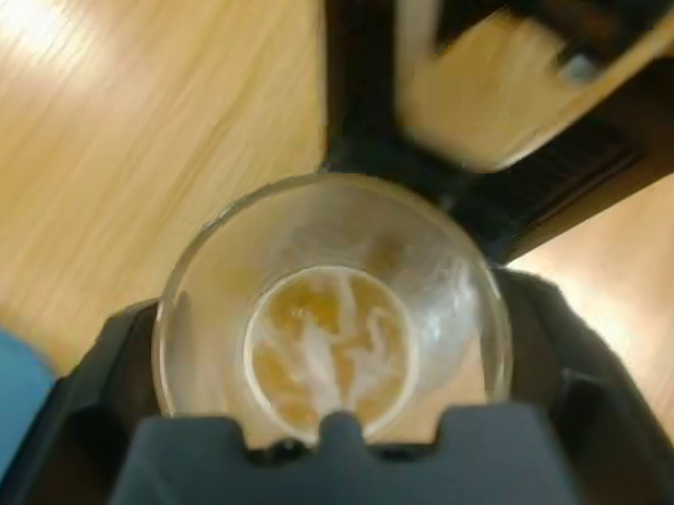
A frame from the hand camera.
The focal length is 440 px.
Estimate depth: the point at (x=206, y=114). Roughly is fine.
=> The camera's distance to the point at (x=206, y=114) comes out to 22 cm.
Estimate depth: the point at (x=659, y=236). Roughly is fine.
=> The camera's distance to the point at (x=659, y=236) comes out to 21 cm.
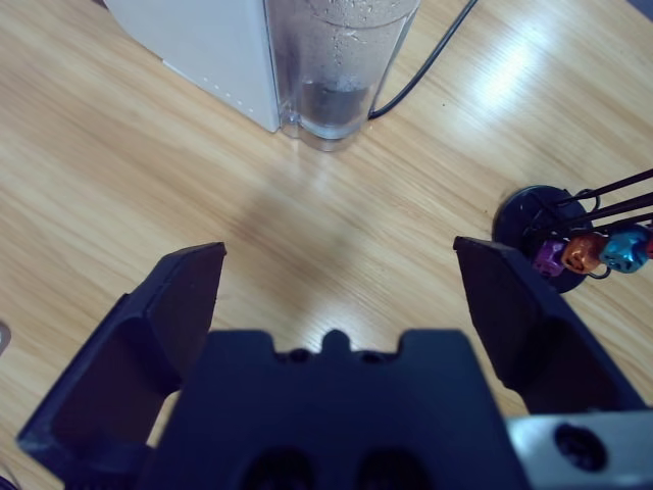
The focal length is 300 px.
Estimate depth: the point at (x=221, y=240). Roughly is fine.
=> The camera's distance to the point at (x=221, y=240) comes out to 27 cm.
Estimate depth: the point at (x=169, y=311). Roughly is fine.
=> The camera's distance to the point at (x=169, y=311) comes out to 8 cm.
